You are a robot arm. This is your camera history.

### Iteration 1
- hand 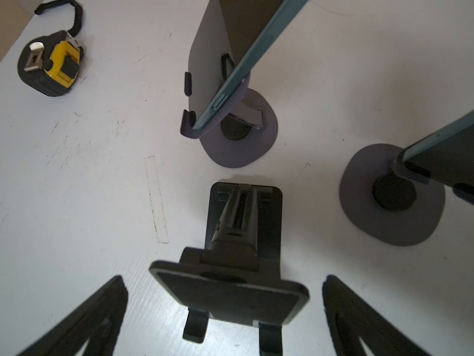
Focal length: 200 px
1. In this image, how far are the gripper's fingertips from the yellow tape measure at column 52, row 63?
29.6 cm.

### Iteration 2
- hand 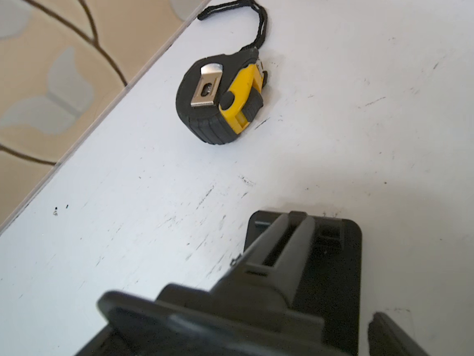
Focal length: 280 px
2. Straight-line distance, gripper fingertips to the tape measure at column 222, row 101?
13.9 cm.

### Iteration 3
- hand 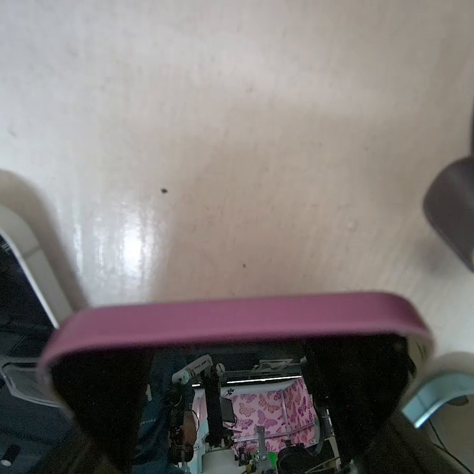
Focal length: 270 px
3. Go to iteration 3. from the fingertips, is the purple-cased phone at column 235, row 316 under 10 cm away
Yes.
